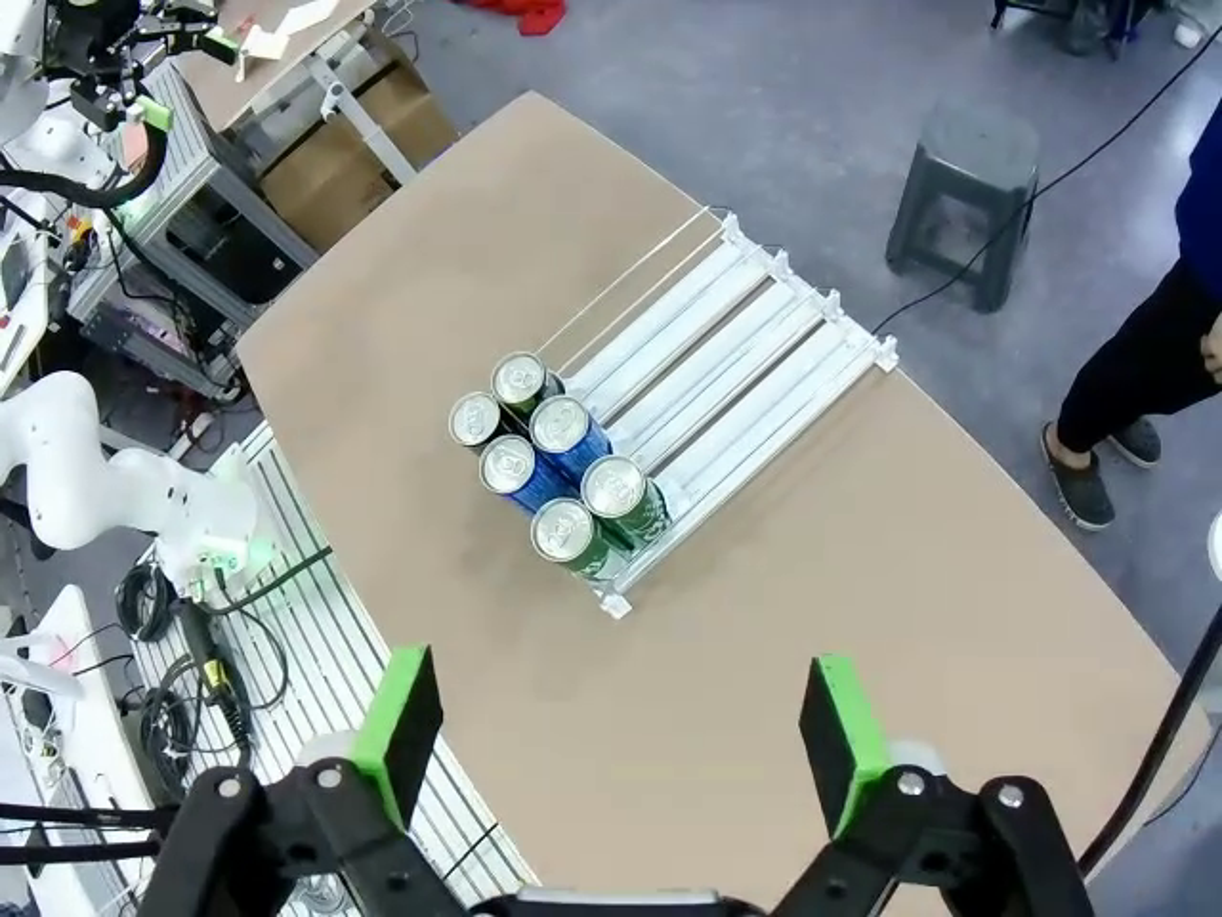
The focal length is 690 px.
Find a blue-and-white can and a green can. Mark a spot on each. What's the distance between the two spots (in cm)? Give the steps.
Blue-and-white can: pixel (566, 434), depth ≈ 56.4 cm
Green can: pixel (621, 495), depth ≈ 53.5 cm
Offset in the image plane ≈ 6.7 cm
Depth offset = 56.4 - 53.5 = 2.9 cm
Straight-line distance = √(offset in the image plane² + depth offset²) = √(6.7² + 2.9²) = 7.3 cm
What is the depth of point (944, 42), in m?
1.802
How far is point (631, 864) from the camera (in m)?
0.572
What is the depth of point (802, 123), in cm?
183.1
